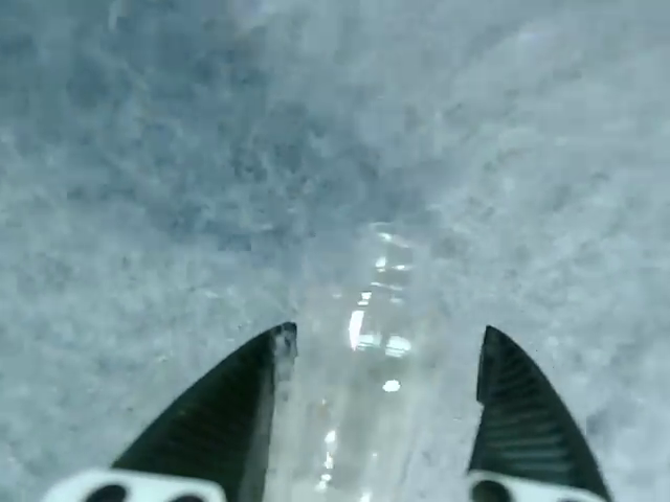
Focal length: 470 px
(1) Depth comparison between pixel (x=521, y=281) and pixel (x=94, y=112): which is farther?
A: pixel (x=94, y=112)
B: pixel (x=521, y=281)
Solution: B: pixel (x=521, y=281)
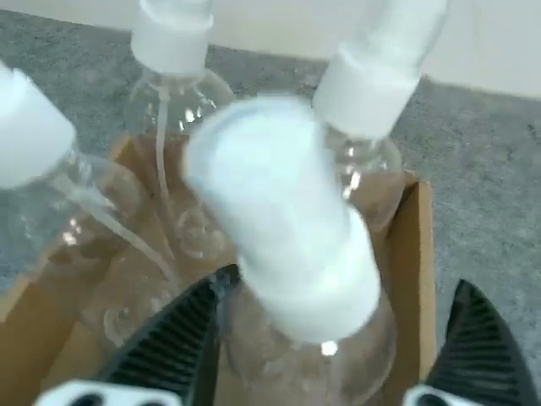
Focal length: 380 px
(2) Depth comparison between pixel (x=356, y=100) and pixel (x=424, y=293): which is farther?
A: pixel (x=356, y=100)
B: pixel (x=424, y=293)
Solution: B: pixel (x=424, y=293)
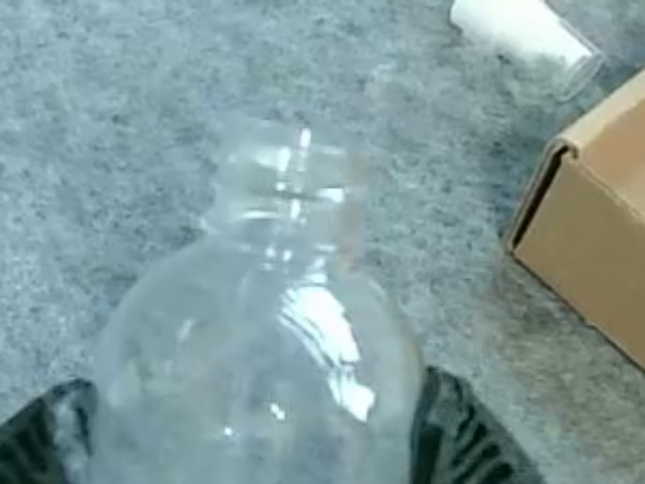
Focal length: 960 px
(3) Depth comparison between pixel (x=566, y=225) and pixel (x=637, y=39): which is farther?
A: pixel (x=637, y=39)
B: pixel (x=566, y=225)
Solution: A: pixel (x=637, y=39)
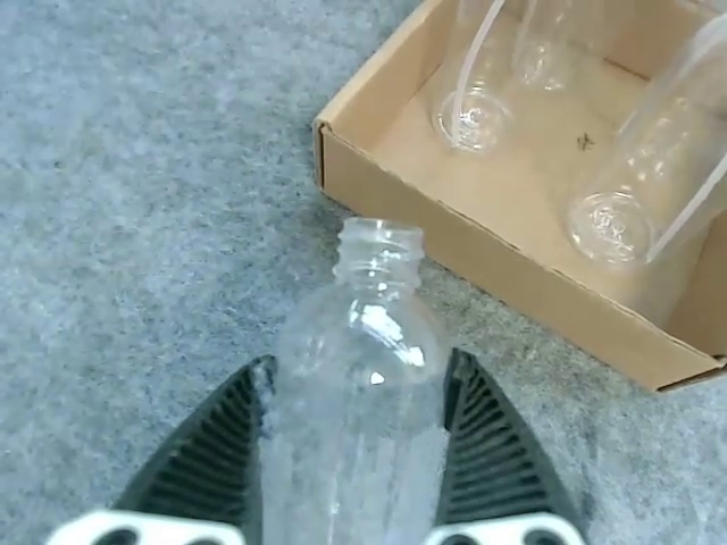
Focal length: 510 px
(4) Depth comparison between pixel (x=649, y=379) and pixel (x=531, y=25): which is farther?
A: pixel (x=531, y=25)
B: pixel (x=649, y=379)
Solution: A: pixel (x=531, y=25)
